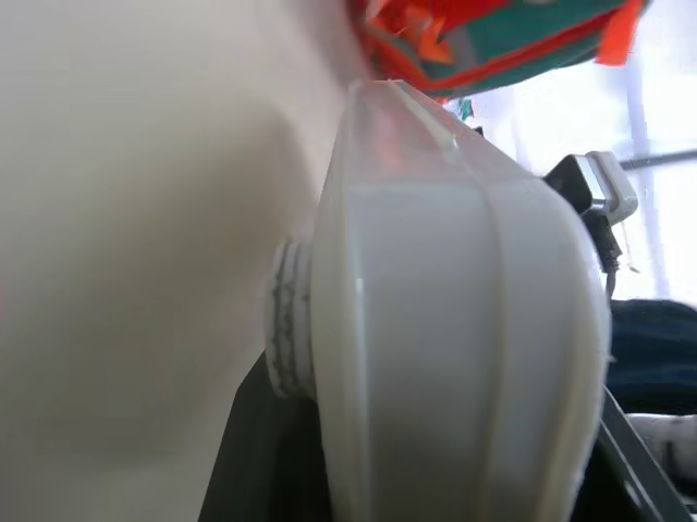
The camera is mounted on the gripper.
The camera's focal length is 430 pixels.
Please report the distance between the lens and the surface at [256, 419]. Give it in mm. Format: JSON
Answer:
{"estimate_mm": 64}
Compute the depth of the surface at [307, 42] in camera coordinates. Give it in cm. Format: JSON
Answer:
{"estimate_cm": 24.1}
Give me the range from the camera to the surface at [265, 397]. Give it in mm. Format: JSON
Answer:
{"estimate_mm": 66}
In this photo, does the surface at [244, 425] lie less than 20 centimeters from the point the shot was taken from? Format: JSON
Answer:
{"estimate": true}
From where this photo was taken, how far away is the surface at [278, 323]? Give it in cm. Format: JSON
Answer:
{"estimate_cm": 6.1}
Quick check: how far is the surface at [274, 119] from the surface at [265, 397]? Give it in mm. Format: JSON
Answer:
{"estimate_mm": 159}
